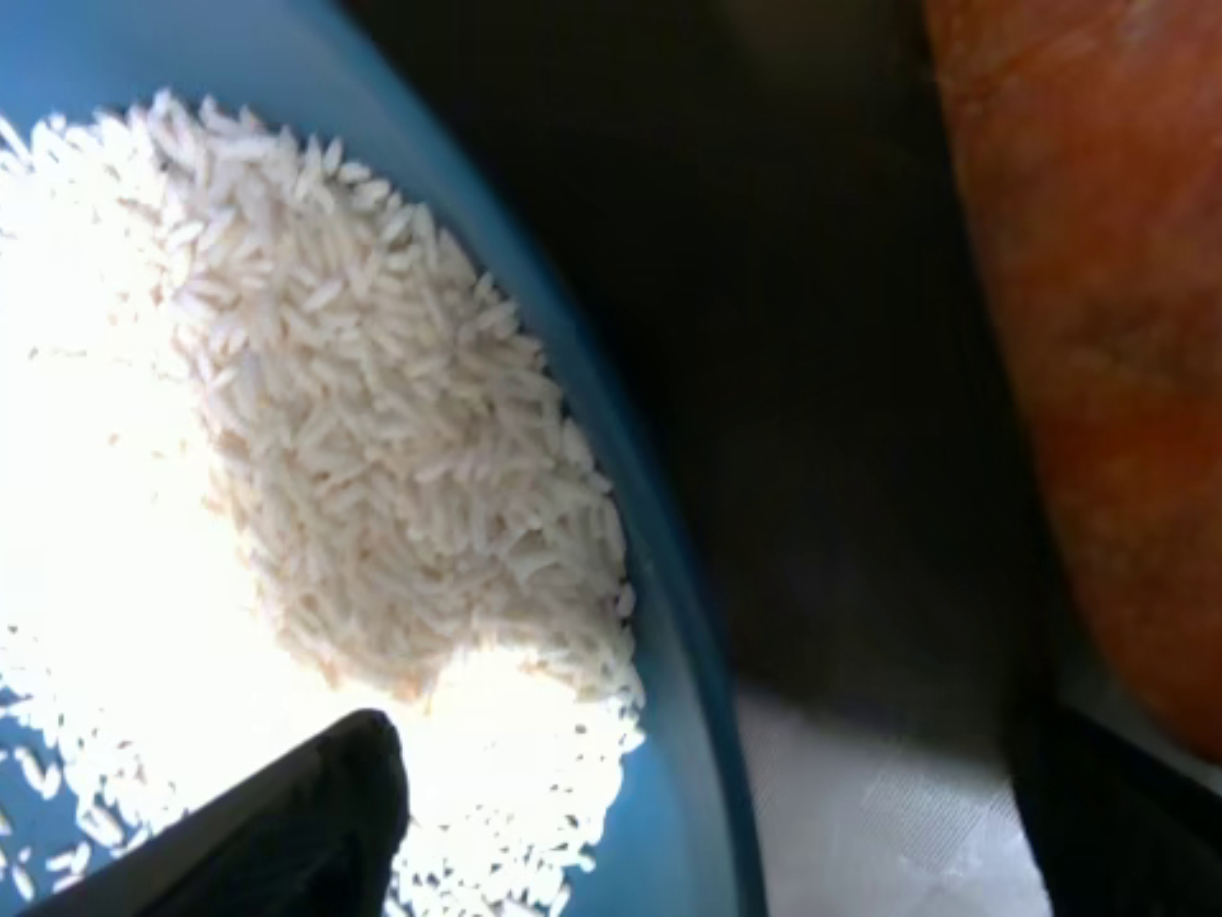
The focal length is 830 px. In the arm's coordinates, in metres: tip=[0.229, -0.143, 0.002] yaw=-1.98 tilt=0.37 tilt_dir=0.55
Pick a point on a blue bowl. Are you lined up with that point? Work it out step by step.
Blue bowl: pixel (62, 54)
Going straight down, the gripper lands at: (718, 714)
Offset right in the image ≈ -0.081 m
Offset up in the image ≈ 0.078 m
Image right, in the arm's axes = (cos(yaw), sin(yaw)) = (cos(-1.98), sin(-1.98)) = (-0.398, -0.917)
Image up, in the arm's axes = (-sin(yaw), cos(yaw)) = (0.917, -0.398)
Move = offset right × image right + offset up × image up = -0.081 × (-0.398, -0.917) + 0.078 × (0.917, -0.398) = (0.104, 0.043) m
New position = tip + move = (0.229, -0.143) + (0.104, 0.043) = (0.333, -0.100) m
Distance to move = √(0.104² + 0.043²) = 0.113 m
Lined up (within 0.02 m)? 0.113 ≥ 0.02, so no
